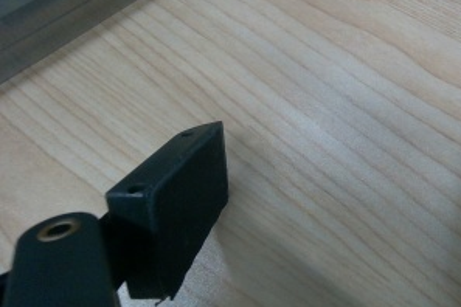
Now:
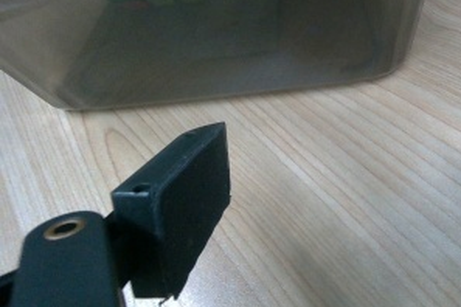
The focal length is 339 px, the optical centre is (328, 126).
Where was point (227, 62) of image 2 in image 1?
out of view
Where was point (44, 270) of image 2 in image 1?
on the gripper
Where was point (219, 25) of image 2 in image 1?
out of view
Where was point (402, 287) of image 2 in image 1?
[121, 57]
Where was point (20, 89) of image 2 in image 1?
out of view
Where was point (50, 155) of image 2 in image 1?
out of view
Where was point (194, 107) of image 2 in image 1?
out of view
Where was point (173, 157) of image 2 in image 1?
on the gripper
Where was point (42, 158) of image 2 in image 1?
out of view
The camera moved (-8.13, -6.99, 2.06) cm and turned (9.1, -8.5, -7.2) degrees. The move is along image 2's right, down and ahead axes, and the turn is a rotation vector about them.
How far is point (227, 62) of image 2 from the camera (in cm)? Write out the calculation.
Match in image 1: out of view, so can't triangulate
Estimated depth ≈ 15.4 cm
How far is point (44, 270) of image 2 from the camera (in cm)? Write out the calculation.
Match in image 1: it moves with the camera, so can't triangulate
Estimated depth ≈ 5.1 cm
